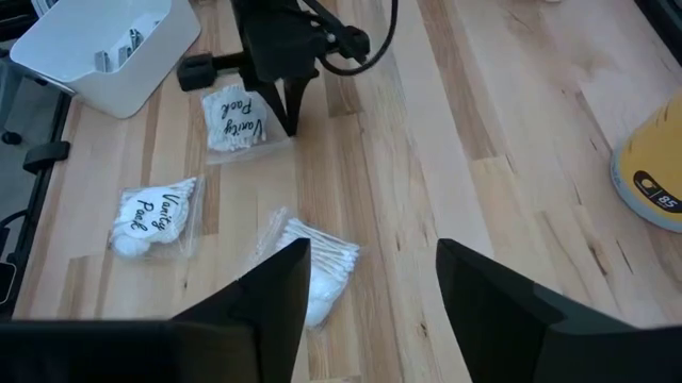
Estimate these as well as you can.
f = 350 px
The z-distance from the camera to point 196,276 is 34 cm.
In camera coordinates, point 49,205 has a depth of 41 cm.
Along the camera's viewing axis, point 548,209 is 31 cm out.
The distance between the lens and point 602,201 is 30 cm.
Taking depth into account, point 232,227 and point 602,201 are 35 cm apart.
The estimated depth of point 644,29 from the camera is 37 cm.
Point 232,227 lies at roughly 36 cm from the camera.
